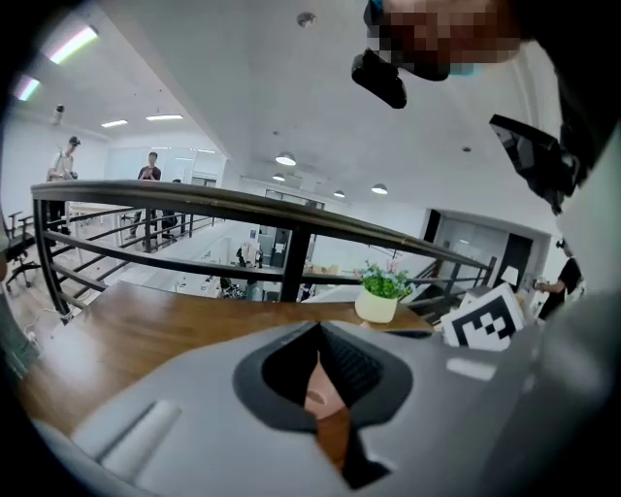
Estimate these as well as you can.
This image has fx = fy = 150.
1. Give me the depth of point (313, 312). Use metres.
Approx. 0.382 metres
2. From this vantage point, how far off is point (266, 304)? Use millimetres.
Approx. 365 millimetres
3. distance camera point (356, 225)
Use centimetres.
Approx. 45.9 centimetres
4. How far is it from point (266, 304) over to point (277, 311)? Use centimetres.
Approx. 3.9 centimetres
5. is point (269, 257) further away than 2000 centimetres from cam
No
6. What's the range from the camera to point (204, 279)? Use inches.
Approx. 122.5 inches
